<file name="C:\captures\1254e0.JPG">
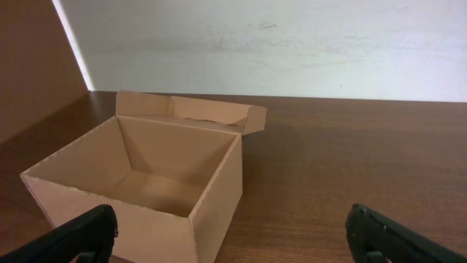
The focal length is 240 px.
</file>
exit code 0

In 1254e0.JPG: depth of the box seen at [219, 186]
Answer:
9.2 in
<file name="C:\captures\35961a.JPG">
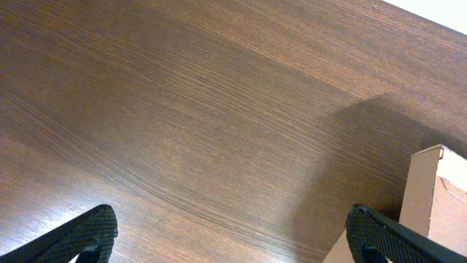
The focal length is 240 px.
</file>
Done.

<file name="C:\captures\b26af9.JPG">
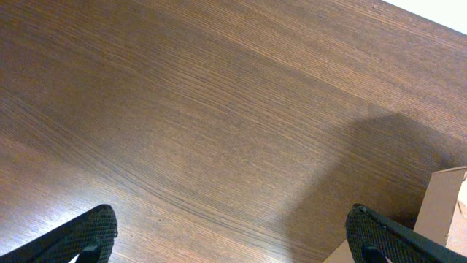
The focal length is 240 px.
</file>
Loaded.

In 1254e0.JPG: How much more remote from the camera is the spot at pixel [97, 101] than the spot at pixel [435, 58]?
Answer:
5.1 in
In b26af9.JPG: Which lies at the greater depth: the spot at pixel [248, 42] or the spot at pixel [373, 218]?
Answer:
the spot at pixel [248, 42]
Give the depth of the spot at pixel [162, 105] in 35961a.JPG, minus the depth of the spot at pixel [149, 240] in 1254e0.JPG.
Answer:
5.9 in
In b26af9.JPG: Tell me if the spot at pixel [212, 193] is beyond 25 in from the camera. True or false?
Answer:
false
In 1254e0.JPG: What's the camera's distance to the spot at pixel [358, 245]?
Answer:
3.4 in
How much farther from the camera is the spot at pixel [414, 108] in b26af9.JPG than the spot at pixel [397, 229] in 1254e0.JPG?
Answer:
11.5 in
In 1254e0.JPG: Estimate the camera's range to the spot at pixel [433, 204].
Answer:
11.8 in
